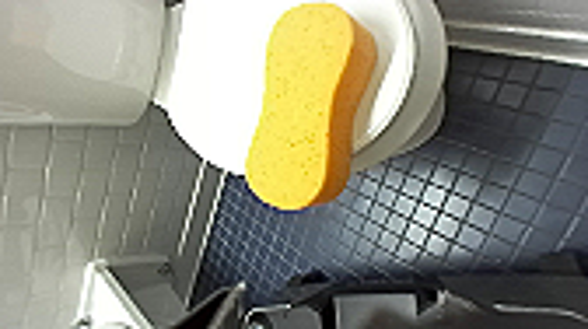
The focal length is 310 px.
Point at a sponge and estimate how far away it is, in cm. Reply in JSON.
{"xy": [320, 47], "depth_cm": 32.2}
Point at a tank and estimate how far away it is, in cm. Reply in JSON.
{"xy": [82, 43], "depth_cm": 57.4}
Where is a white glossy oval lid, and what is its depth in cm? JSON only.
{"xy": [211, 99], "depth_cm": 54.3}
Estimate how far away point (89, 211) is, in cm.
87.3
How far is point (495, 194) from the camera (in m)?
0.654
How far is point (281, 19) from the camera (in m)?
0.352
